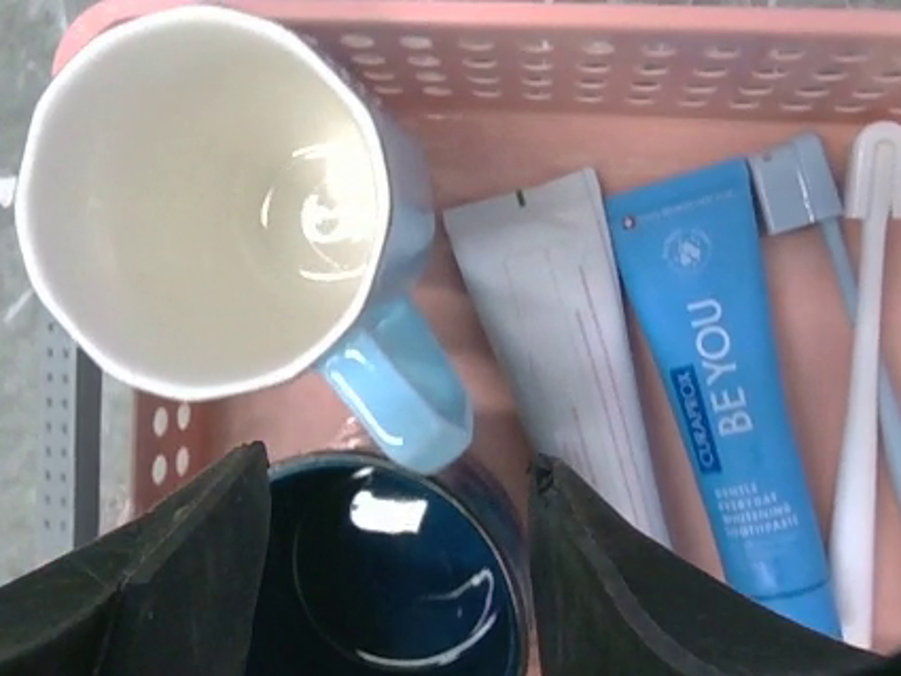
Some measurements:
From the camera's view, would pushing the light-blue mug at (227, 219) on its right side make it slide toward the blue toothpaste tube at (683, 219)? no
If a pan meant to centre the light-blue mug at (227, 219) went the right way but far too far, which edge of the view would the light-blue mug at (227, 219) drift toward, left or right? right
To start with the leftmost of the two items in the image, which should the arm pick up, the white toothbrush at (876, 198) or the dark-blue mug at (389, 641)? the dark-blue mug
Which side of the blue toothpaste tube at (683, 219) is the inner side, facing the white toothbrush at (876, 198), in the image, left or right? right
